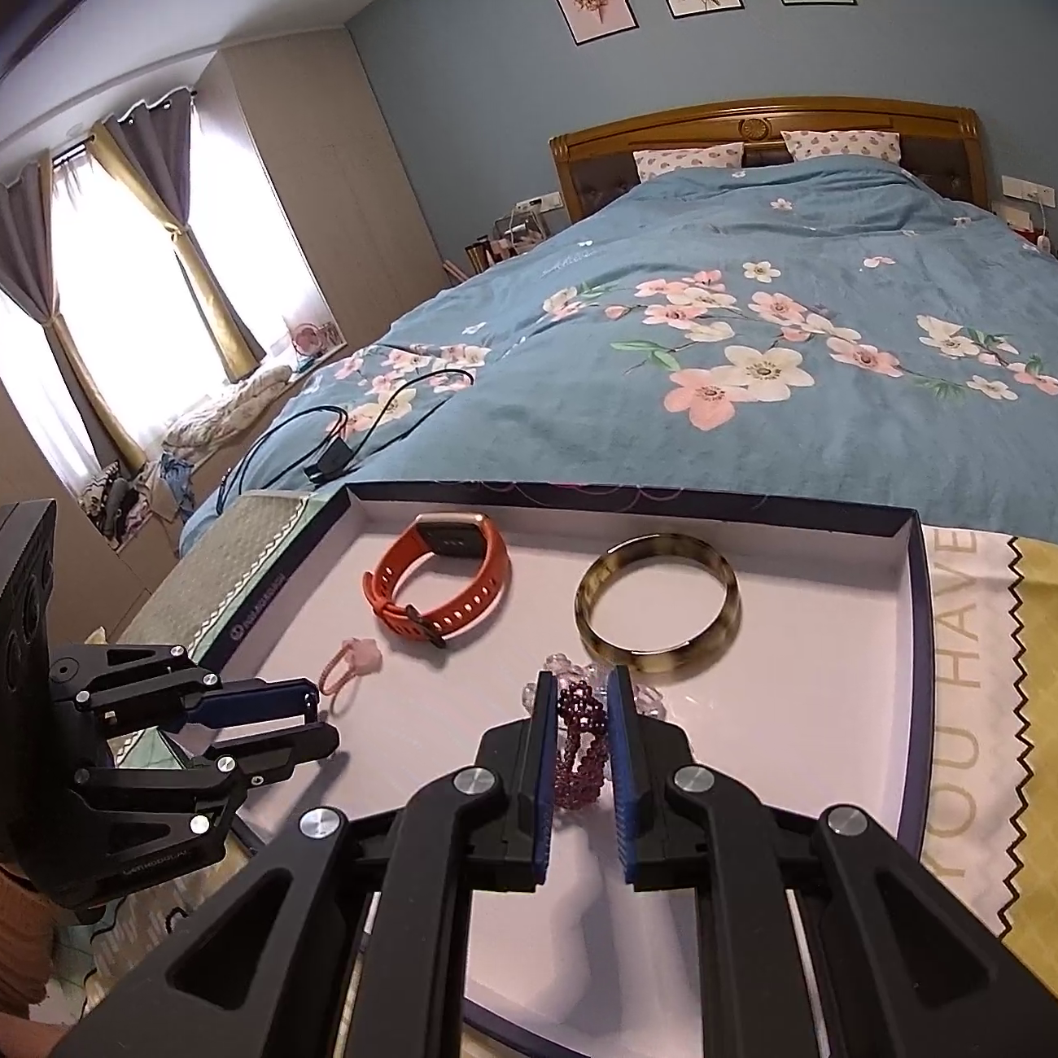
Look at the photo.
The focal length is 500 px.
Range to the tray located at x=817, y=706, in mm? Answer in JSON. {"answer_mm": 142}
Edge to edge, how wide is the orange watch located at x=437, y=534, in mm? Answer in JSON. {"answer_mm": 65}
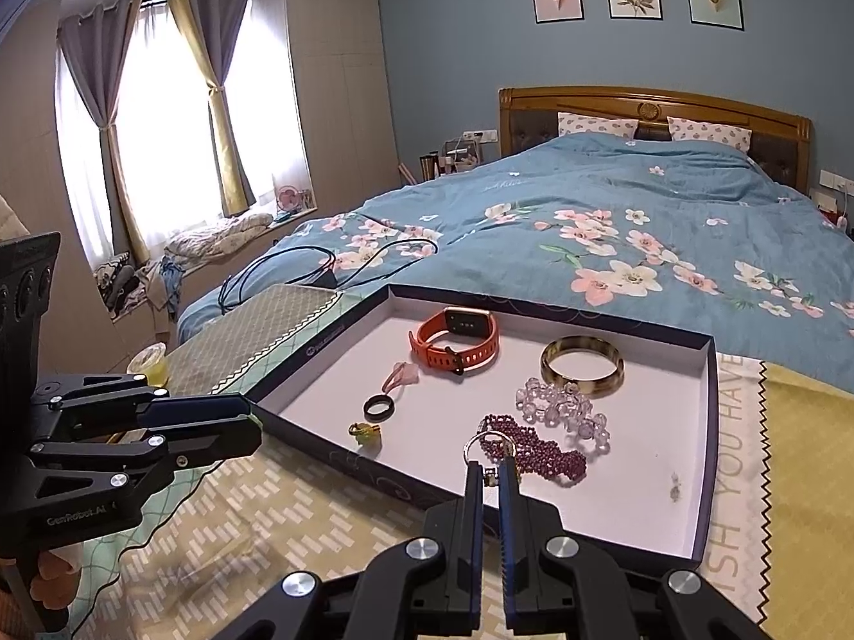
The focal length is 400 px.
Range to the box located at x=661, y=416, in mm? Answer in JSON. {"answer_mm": 242}
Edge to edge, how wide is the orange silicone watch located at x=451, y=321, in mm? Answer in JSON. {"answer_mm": 70}
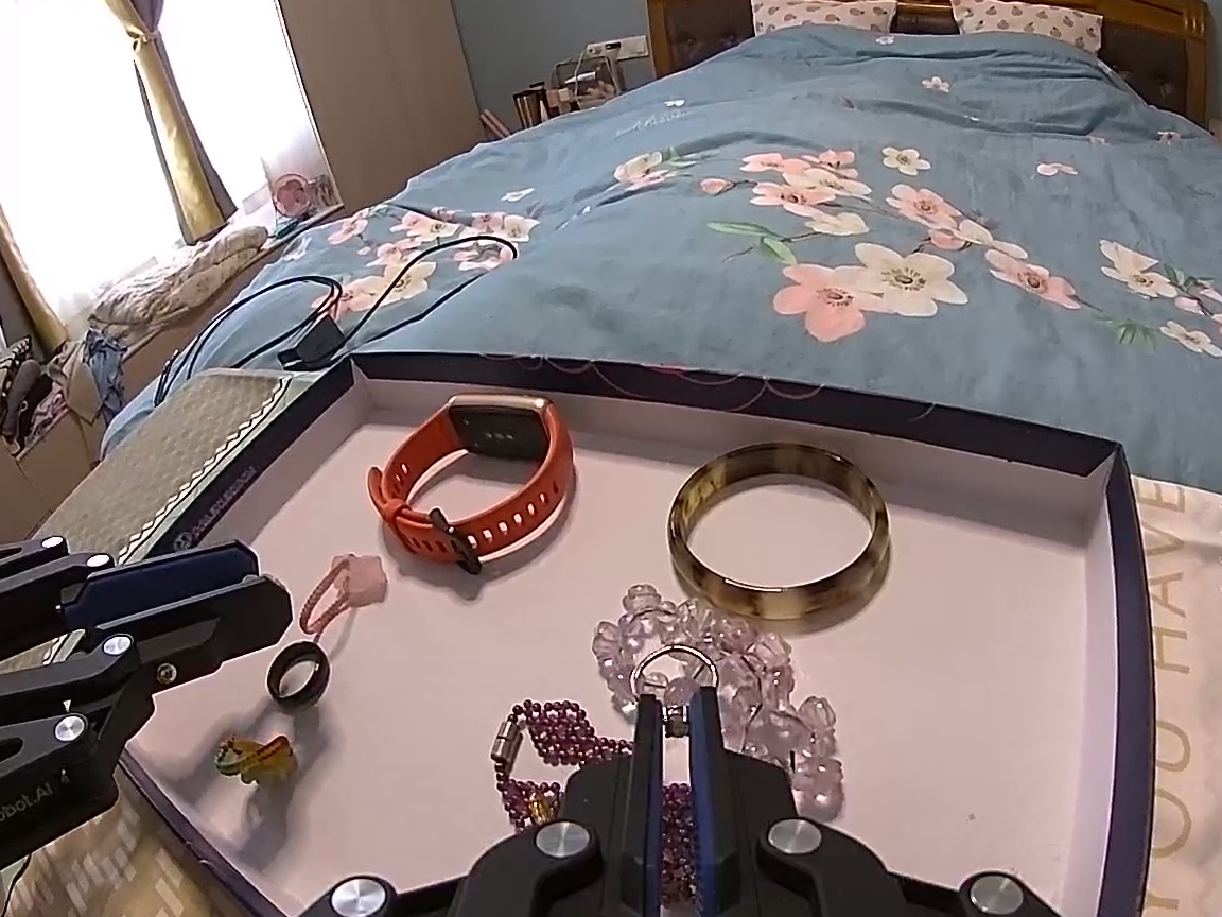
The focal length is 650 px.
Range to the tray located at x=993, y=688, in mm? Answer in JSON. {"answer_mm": 142}
